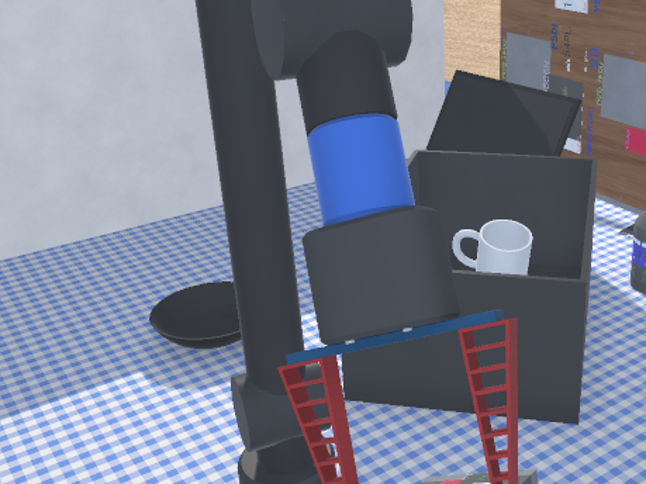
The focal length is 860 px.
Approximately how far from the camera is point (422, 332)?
1.514ft

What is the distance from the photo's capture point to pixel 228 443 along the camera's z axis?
92.2cm

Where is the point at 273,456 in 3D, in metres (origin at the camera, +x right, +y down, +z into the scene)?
(-0.044, 0.197, 0.809)

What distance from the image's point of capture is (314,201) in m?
1.530

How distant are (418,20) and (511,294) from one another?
38.76 inches

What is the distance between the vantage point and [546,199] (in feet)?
3.902

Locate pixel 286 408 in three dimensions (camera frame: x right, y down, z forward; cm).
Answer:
(-3.2, 14.8, 78.0)

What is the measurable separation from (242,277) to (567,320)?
332 millimetres

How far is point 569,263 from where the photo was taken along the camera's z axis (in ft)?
3.999

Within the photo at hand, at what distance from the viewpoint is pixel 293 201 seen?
1537 mm

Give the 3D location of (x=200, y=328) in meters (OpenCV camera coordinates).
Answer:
(-0.156, 0.111, 1.141)

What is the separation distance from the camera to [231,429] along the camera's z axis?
3.097 feet

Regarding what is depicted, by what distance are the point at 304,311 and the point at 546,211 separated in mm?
369

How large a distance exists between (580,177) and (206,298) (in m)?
0.537

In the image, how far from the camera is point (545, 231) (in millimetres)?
1210

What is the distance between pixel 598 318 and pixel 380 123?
2.345 ft

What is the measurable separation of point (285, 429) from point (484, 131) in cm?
91.2

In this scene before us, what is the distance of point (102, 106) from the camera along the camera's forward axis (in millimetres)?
1460
